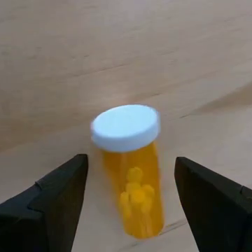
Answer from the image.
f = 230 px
How far is the upright orange bottle near (x=132, y=174) from my fingertips? Tell me briefly.
0.4 centimeters from the fingertips.

